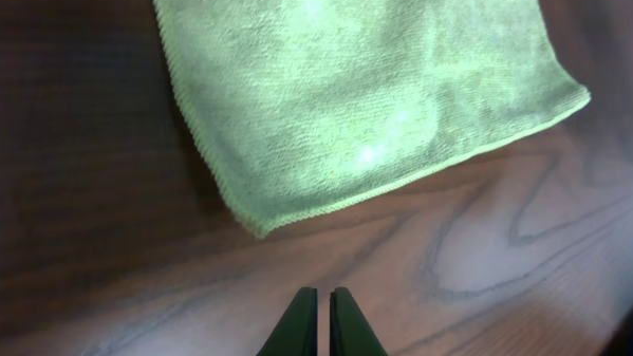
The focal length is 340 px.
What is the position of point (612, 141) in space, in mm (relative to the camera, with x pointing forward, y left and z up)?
(359, -316, 39)

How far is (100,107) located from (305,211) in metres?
0.083

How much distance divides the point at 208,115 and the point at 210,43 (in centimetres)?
3.0

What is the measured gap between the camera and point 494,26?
243 millimetres

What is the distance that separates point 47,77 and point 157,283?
0.254 feet

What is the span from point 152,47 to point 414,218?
0.152 m

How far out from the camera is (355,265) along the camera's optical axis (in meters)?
0.170

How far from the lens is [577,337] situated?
11.40 inches

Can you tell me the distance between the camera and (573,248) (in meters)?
0.295

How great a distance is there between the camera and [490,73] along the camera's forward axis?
235 millimetres

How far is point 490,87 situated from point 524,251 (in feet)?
0.409

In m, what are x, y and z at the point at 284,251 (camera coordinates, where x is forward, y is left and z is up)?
(0.151, 0.014, -0.033)

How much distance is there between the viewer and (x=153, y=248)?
124 millimetres

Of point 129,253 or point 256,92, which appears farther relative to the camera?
point 256,92

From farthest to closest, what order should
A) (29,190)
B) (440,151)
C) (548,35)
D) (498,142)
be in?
1. (548,35)
2. (498,142)
3. (440,151)
4. (29,190)

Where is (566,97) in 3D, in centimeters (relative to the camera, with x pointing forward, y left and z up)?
(25.7, -19.1, 6.1)

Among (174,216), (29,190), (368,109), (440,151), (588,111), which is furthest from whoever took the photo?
(588,111)

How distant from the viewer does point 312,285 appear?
0.515ft

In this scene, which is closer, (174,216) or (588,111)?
(174,216)

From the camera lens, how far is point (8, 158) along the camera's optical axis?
4.10 inches

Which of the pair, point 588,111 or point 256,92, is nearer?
point 256,92

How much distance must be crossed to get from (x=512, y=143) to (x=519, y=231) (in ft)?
0.218

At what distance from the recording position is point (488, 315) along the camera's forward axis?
22.5 cm
